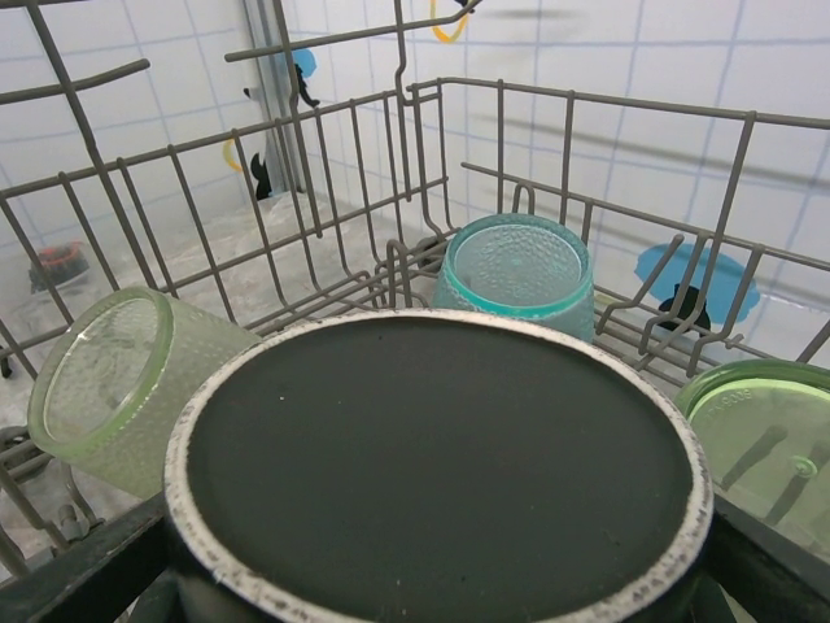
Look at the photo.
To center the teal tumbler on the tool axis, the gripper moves 3 centimeters to the right and 1 centimeter up.
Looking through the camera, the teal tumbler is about 18 centimeters away.
